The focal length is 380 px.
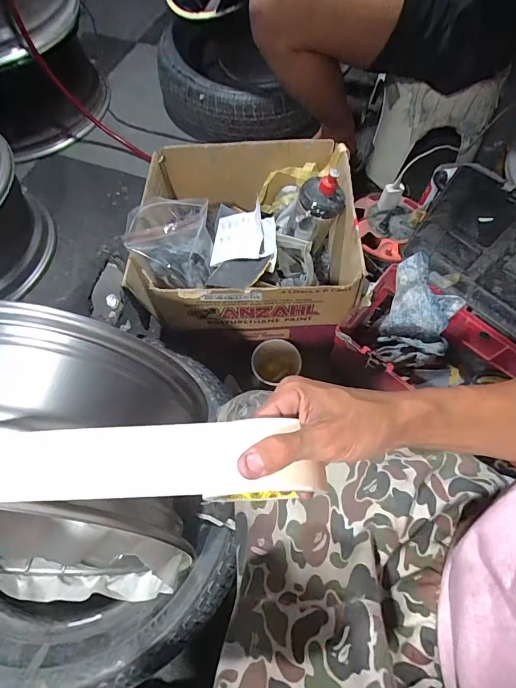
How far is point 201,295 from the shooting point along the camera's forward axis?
591mm

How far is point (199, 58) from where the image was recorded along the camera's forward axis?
0.961m

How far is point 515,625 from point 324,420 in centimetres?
20.3

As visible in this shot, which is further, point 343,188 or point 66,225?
point 66,225

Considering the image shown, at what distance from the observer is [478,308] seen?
691 millimetres

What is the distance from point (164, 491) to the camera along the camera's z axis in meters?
0.258

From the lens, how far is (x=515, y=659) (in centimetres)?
27.0

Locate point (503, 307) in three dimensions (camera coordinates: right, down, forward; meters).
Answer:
(0.433, -0.065, 0.673)

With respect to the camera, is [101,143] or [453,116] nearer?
[453,116]

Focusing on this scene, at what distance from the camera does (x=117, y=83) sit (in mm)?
1119

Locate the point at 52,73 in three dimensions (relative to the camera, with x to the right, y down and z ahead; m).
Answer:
(-0.472, -0.620, 0.875)

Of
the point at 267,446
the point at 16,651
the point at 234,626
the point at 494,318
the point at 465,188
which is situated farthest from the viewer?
the point at 494,318

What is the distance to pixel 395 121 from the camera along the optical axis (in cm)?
91.2

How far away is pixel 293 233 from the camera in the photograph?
71.7 cm

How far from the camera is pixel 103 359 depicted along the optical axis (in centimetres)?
39.7

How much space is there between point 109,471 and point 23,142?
1.084 m

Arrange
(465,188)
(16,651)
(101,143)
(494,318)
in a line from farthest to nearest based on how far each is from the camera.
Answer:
(101,143)
(494,318)
(465,188)
(16,651)

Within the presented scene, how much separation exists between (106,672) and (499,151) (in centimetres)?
159.6

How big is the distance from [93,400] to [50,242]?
68.8 centimetres

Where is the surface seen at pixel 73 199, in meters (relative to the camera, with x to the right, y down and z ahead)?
(-0.472, -0.371, 0.978)

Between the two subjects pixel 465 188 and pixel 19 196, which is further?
pixel 19 196

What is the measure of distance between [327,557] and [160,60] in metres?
1.121

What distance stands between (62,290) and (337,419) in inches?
30.81
